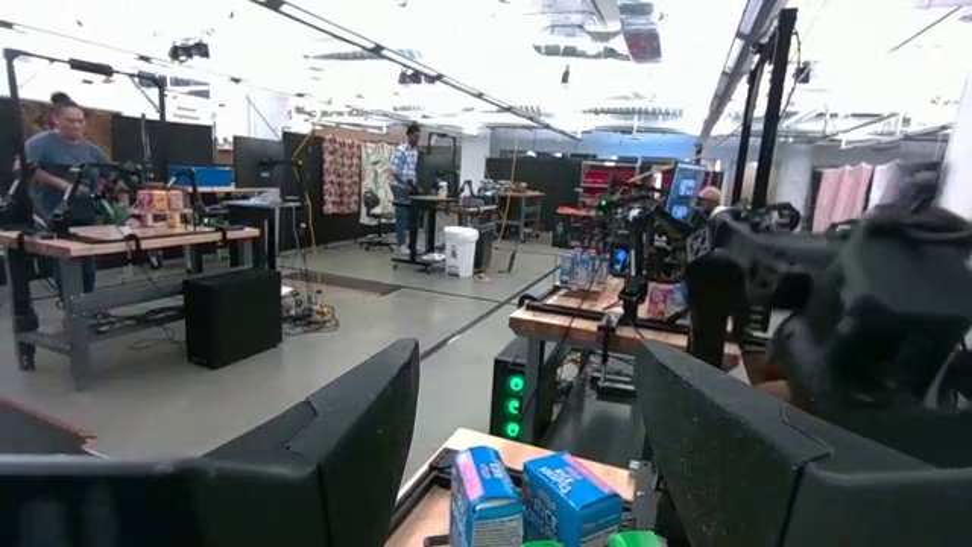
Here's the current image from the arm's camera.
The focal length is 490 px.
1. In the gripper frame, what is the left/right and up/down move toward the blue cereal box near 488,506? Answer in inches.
left: 0.4 in, down: 7.9 in
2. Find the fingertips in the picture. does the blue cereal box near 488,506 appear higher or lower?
lower
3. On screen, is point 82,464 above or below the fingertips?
below
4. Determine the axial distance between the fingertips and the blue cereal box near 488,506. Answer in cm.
~16.0 cm
